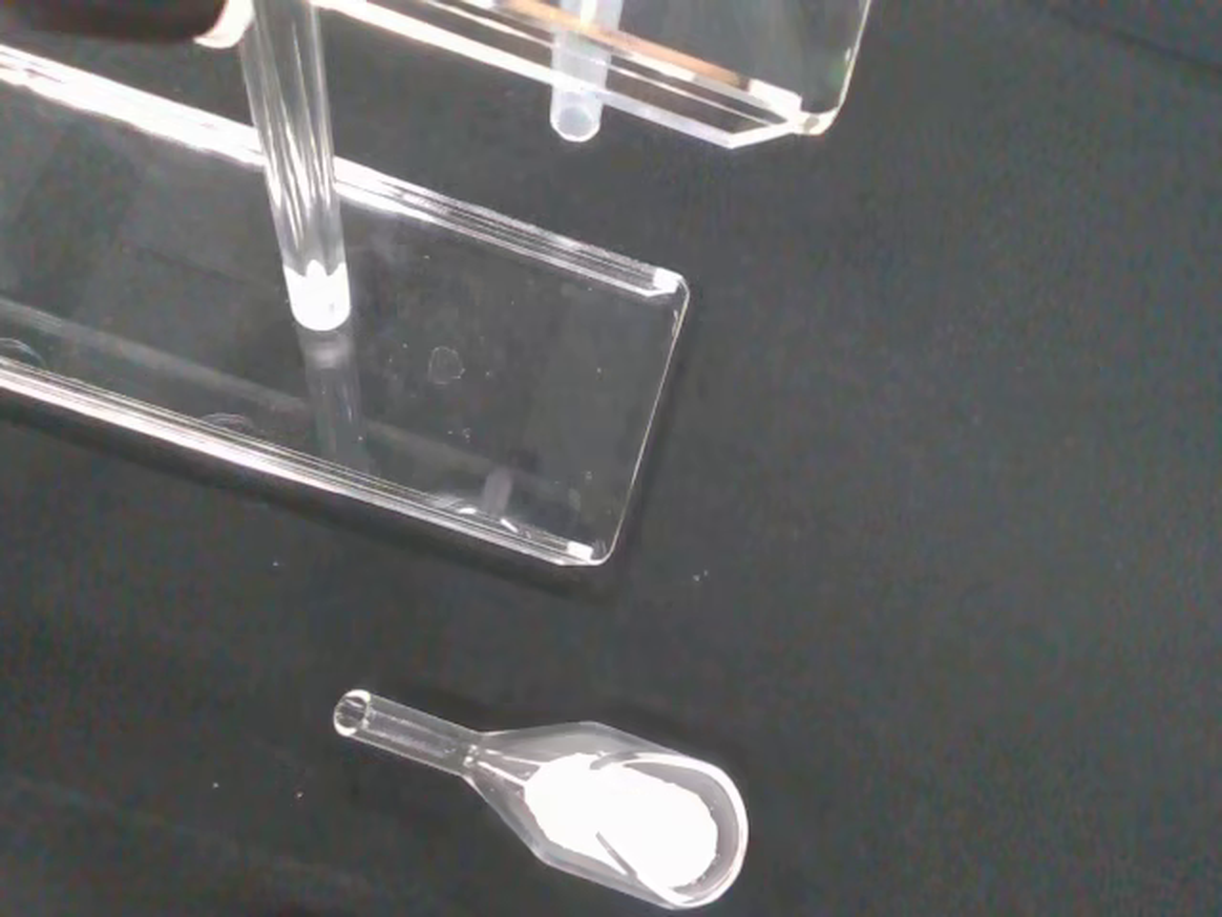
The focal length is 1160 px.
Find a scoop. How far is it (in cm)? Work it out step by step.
Pixel: (602, 812)
Edges: (337, 707), (744, 857)
Size in the image = √((744 - 337)² + (857 - 707)²) = 434 px
Physical size ≈ 11.0 cm
Depth = focal length · physical size / size in the image = 1160 · 11.0 / 434 = 29.4 cm
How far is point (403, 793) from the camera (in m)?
0.30
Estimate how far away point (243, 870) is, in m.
0.28
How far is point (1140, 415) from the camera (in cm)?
37.4
